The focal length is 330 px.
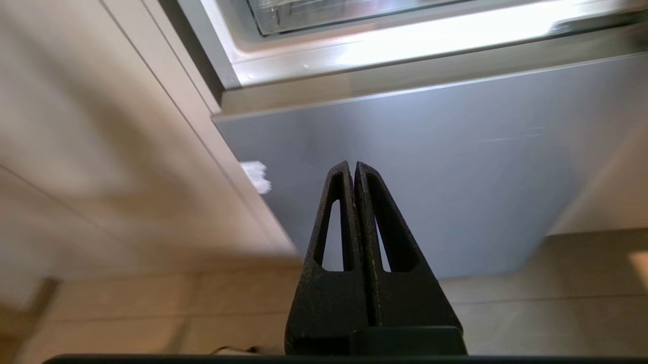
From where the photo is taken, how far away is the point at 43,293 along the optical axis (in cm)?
134.0

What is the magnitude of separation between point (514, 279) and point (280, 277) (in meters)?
0.755

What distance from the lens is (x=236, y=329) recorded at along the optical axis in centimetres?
107.4

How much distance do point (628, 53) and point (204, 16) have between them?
1.669ft

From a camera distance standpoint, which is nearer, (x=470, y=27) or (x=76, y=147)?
(x=470, y=27)

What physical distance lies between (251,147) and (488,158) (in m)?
0.380

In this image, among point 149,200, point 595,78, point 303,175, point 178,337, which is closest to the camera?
point 595,78

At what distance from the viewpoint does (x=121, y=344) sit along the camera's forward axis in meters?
1.143

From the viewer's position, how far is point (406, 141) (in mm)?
496

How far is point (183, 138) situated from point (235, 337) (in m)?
0.746

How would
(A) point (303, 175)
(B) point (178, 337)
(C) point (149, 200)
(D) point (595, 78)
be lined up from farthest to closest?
(B) point (178, 337), (C) point (149, 200), (A) point (303, 175), (D) point (595, 78)

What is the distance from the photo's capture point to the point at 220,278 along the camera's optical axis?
118.2 cm

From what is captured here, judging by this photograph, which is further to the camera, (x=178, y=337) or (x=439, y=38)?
(x=178, y=337)

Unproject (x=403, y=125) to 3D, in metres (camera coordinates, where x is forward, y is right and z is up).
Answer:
(0.467, 0.112, 0.082)

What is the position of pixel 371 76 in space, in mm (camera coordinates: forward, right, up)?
(447, 64, 145)

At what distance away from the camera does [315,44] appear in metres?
0.436

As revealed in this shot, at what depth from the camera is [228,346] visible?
1.050 meters

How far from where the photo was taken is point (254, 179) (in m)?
0.573

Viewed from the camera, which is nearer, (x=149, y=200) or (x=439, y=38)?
(x=439, y=38)

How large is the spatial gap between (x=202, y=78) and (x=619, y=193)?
3.076ft

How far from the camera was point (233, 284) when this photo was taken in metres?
1.161

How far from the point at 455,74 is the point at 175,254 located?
0.996 m

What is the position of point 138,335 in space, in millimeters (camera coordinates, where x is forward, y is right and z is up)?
(1145, -658, -547)
